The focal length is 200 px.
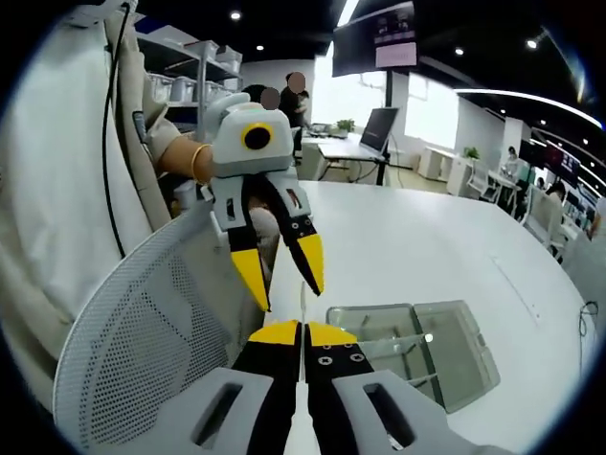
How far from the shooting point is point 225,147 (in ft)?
0.508

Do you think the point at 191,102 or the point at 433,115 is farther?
the point at 433,115

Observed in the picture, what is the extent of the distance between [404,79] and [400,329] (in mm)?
5419

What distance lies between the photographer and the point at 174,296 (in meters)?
0.180

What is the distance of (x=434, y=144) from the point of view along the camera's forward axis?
3974mm

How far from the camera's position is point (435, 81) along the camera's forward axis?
10.588 ft

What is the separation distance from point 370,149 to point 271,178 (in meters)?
0.842

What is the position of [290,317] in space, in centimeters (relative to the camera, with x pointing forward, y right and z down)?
(26.2, -1.7, 12.5)

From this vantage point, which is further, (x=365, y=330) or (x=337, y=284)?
(x=337, y=284)

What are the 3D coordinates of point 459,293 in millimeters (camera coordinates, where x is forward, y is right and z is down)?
(283, 294, 123)

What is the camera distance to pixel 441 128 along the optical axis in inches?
147.45

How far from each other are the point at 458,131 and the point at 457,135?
0.116 m

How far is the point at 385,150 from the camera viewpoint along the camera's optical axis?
893 millimetres

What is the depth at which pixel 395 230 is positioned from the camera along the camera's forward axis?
47.7cm

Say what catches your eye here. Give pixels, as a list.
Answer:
- clear divider [303,302]

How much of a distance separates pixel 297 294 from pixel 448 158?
466.0 cm

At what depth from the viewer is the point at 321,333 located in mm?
90

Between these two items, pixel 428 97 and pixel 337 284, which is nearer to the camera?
pixel 337 284
